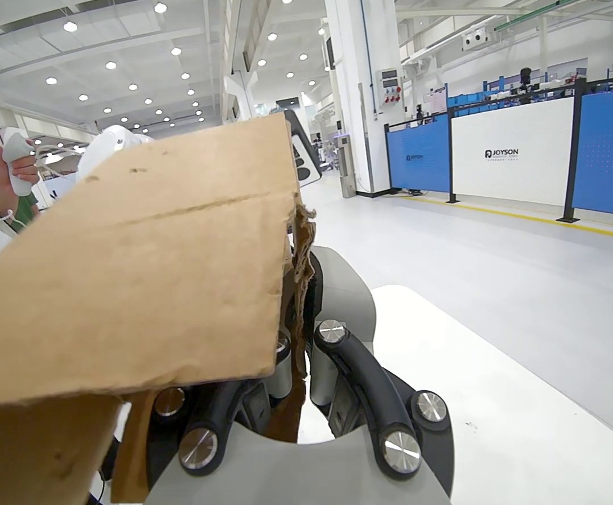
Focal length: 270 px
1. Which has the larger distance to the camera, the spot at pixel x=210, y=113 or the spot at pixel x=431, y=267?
the spot at pixel x=210, y=113
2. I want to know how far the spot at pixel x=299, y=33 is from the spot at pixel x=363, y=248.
4.57 m
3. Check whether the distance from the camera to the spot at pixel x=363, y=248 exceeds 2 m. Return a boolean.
true
